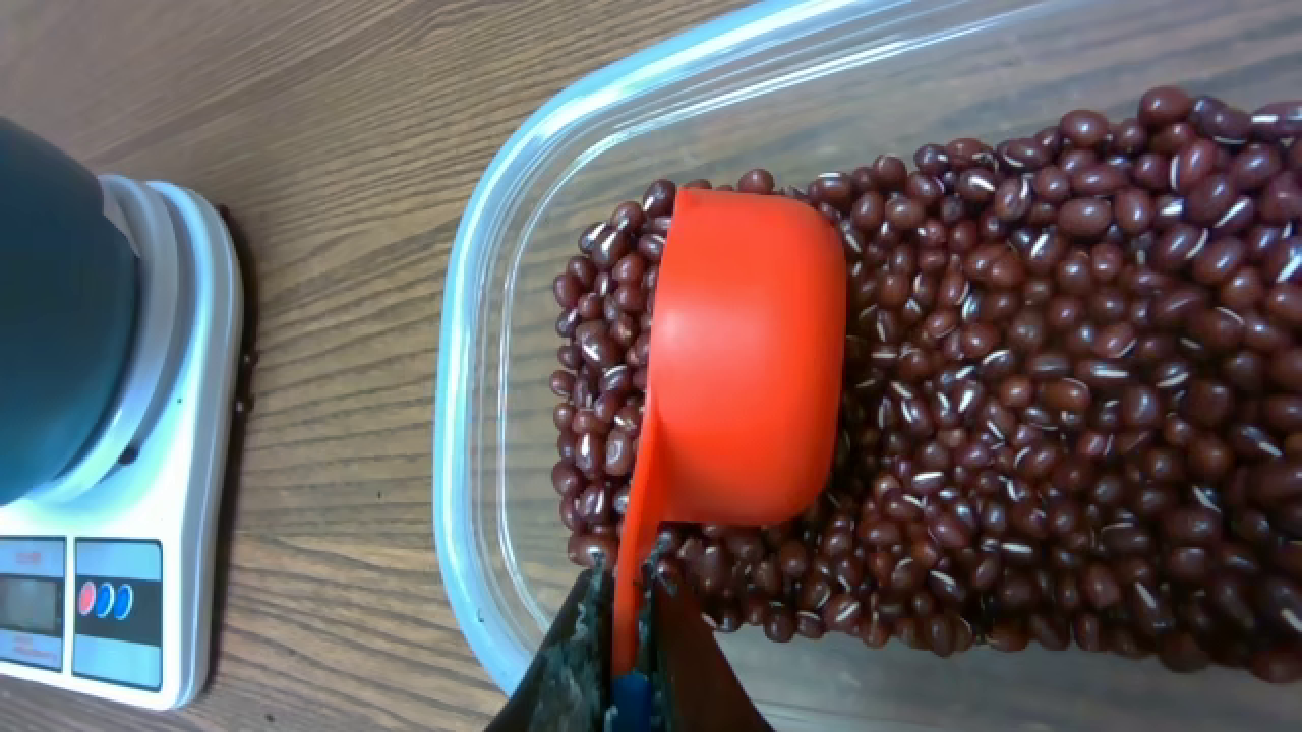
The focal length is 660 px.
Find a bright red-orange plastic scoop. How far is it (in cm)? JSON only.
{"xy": [747, 334], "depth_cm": 9.9}
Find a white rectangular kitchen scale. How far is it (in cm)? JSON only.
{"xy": [110, 531], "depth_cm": 26.4}
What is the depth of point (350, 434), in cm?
24.2
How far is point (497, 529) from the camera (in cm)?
20.3
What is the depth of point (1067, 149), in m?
0.115
